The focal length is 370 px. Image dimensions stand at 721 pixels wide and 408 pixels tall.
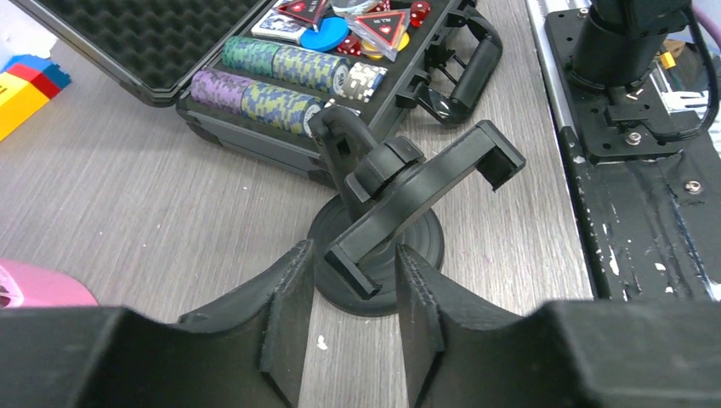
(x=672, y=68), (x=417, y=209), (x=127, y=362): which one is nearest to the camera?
(x=127, y=362)

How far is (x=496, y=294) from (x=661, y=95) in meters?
0.247

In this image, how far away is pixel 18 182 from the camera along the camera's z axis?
0.429m

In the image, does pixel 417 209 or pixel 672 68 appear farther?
pixel 672 68

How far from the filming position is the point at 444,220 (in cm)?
30.6

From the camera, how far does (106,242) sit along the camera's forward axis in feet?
1.176

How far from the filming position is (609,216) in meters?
0.282

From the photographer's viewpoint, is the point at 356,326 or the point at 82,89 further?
the point at 82,89

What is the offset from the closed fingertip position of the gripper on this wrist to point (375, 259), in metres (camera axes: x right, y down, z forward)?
(0.015, 0.024, 0.137)

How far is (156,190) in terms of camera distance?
0.382m

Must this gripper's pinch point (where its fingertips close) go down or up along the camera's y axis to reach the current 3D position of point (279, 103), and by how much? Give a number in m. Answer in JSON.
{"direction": "up", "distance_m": 0.106}

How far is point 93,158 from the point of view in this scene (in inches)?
16.77

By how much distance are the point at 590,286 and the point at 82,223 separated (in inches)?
18.47

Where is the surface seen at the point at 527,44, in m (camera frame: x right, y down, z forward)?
(0.181, -0.174, 0.395)

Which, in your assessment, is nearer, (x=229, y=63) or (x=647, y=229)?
(x=647, y=229)

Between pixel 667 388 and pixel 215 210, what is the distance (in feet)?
1.196

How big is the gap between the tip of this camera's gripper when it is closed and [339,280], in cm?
14.3

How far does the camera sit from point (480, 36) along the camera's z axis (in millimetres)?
380

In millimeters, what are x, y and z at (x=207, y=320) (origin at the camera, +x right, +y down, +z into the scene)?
(-30, 23, 72)

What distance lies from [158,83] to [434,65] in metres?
0.279

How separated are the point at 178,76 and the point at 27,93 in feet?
0.876

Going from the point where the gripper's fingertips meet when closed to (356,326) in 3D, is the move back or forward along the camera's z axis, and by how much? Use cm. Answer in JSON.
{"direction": "forward", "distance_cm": 12.5}

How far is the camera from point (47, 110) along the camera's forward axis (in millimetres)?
494

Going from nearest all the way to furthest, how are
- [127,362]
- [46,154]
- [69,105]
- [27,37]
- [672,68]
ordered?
[127,362] < [672,68] < [46,154] < [69,105] < [27,37]

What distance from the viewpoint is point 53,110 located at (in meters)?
0.492

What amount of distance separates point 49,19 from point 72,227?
0.652 ft

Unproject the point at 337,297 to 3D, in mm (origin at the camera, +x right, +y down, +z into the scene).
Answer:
(-17, 71, 278)
